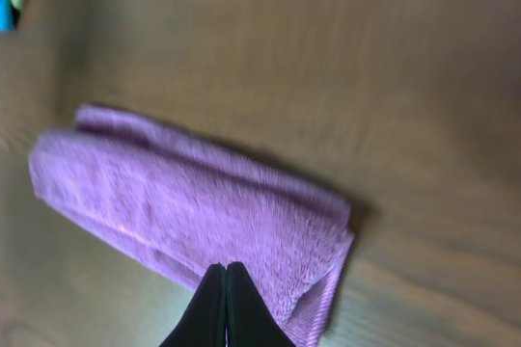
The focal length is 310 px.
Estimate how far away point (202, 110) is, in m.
0.258
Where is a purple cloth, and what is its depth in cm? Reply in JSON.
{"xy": [182, 202], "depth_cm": 23.0}
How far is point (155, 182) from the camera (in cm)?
23.9
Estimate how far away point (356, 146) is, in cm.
19.6
